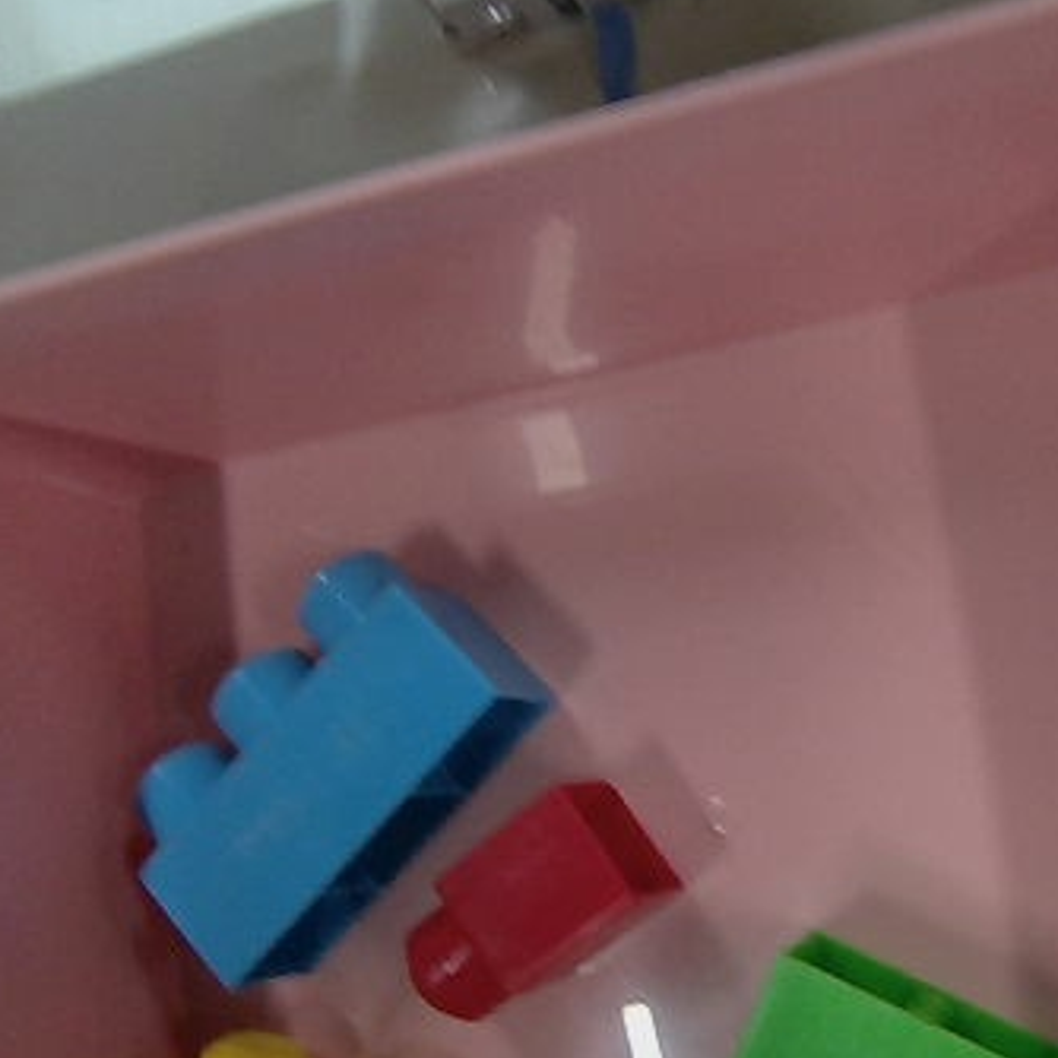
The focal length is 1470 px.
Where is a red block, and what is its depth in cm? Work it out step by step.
Position in the image: (552, 885)
Edge pixels: (418, 991), (638, 820)
Apparent size = √((638 - 418)² + (991 - 820)²) = 279 px
Actual size ≈ 6.5 cm
Depth = focal length · actual size / apparent size = 1470 · 6.5 / 279 = 34.2 cm
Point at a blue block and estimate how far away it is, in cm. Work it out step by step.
Position in the image: (369, 739)
Edge pixels: (175, 923), (464, 608)
Apparent size = √((464 - 175)² + (923 - 608)²) = 427 px
Actual size ≈ 9.7 cm
Depth = focal length · actual size / apparent size = 1470 · 9.7 / 427 = 33.4 cm
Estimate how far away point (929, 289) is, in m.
0.322
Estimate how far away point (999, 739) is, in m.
0.320
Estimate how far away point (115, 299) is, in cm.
28.4
